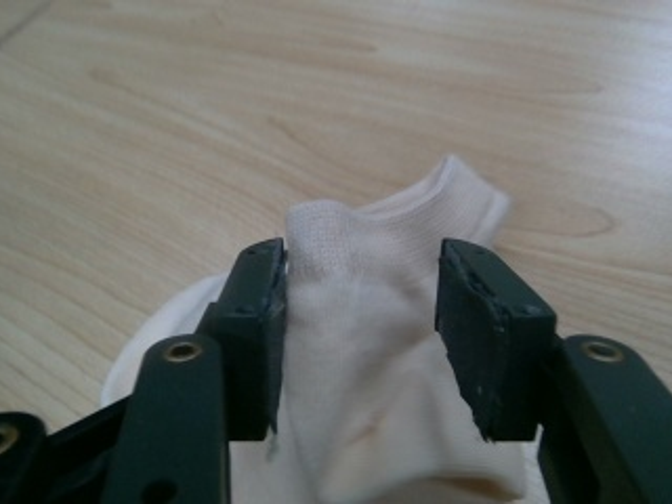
Q: I need to know which is nearer the camera, the cream sock at pixel (376, 347) or the point at (240, 127).
A: The cream sock at pixel (376, 347)
Q: nearer the camera? the point at (309, 370) or the point at (169, 248)
A: The point at (309, 370)
Q: For this image, determine the depth of the point at (523, 40). (in metres)
A: About 0.204 m
Q: how far away is the point at (53, 454) from the camera in this shot
(in metres)
A: About 0.057 m
